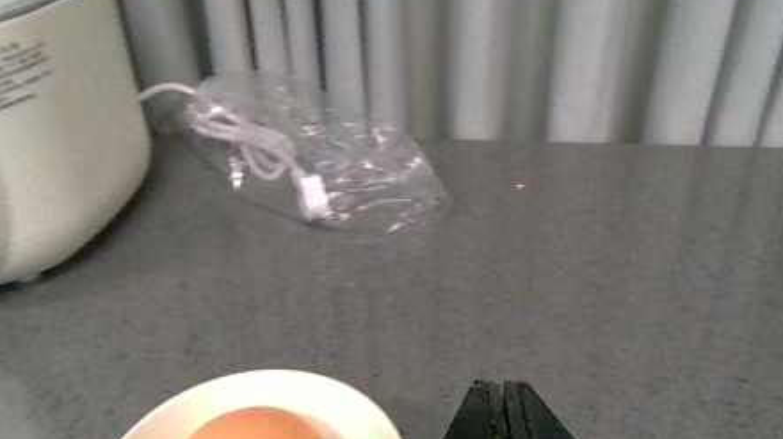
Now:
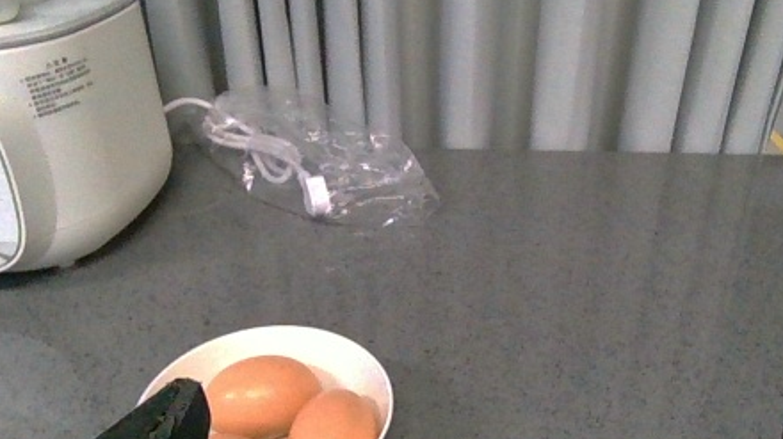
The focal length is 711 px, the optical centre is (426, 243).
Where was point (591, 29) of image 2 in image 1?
[618, 8]
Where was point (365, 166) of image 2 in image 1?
[367, 164]
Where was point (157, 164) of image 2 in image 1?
[131, 163]
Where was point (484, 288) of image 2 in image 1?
[504, 309]
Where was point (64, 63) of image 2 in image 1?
[15, 49]
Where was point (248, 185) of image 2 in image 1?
[236, 183]
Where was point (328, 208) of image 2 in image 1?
[326, 212]
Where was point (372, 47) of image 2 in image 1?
[374, 27]
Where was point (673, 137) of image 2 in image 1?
[705, 128]
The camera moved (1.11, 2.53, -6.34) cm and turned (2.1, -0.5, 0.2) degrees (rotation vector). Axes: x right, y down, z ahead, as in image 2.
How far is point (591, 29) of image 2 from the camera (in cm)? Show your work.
In image 1: (618, 8)
Lens distortion: small
Without the rotation = (618, 8) rotated by (-2.1, 0.5, -0.2) degrees = (622, 35)
Disparity in x = 622 − 591 = 31 px
Pixels from centre = 622 − 426 = 196 px
Depth = (focal length × move right − pixels from centre × move ahead) / disparity = (711 × 1.11 − 196 × (-6.34)) / 31 = (789.21 − (-1242.64)) / 31 = 2031.85 / 31 = 65.5 cm
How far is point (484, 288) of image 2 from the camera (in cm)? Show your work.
In image 1: (504, 309)
Lens distortion: small
Without the rotation = (504, 309) rotated by (-2.1, 0.5, -0.2) degrees = (511, 335)
Disparity in y = 335 − 288 = 47 px
Pixels from centre = 335 − 243 = 92 px
Depth = (focal length × move down − pixels from centre × move ahead) / disparity = (711 × 2.53 − 92 × (-6.34)) / 47 = (1798.83 − (-583.28)) / 47 = 2382.11 / 47 = 50.7 cm
